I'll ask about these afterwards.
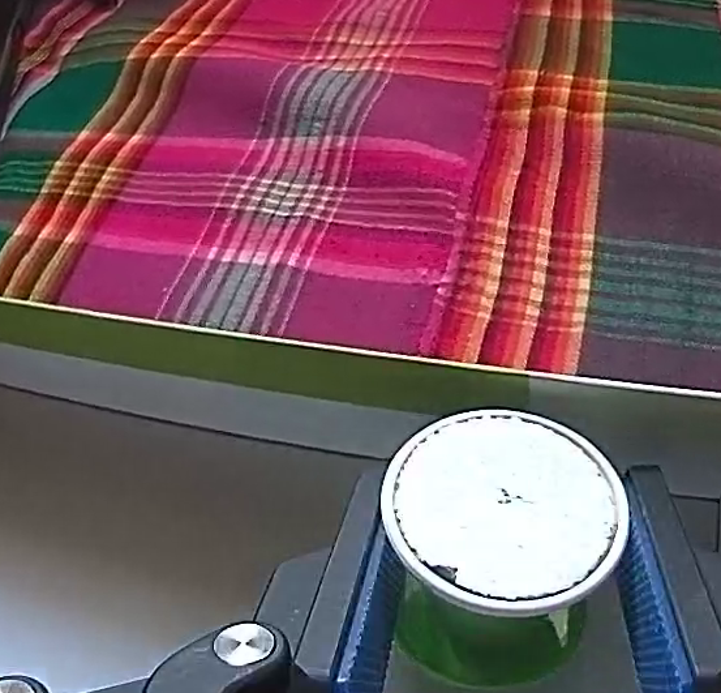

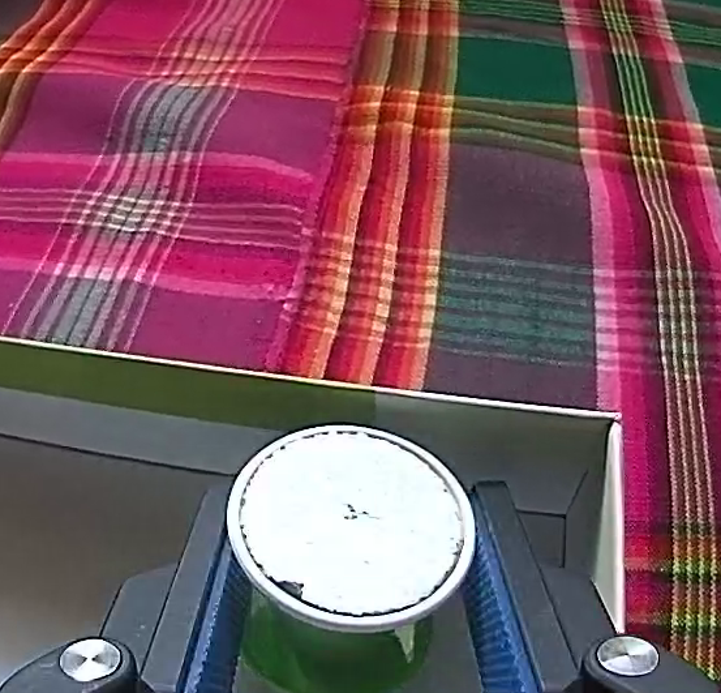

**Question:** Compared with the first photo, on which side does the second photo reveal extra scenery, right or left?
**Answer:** right

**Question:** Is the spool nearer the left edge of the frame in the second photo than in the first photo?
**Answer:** yes

